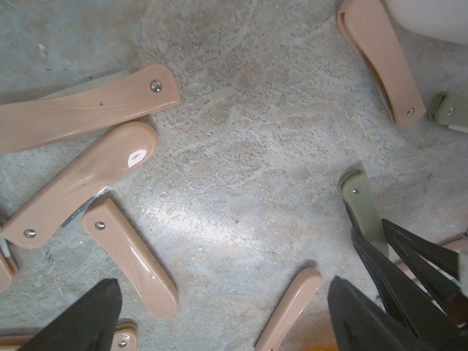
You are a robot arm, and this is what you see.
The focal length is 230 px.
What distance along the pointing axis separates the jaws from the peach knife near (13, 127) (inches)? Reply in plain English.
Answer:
For the fingertips to be even with the peach knife near (13, 127), the arm must advance 1.5 inches.
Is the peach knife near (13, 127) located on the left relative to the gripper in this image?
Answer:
Yes
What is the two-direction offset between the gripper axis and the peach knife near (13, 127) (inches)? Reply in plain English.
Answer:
In gripper coordinates, pointing the fingers straight at the peach knife near (13, 127) calls for a shift of 3.9 inches to the left and 2.1 inches up.
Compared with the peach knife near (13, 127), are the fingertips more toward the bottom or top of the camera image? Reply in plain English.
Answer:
The fingertips are nearer the bottom of the camera image than the peach knife near (13, 127).
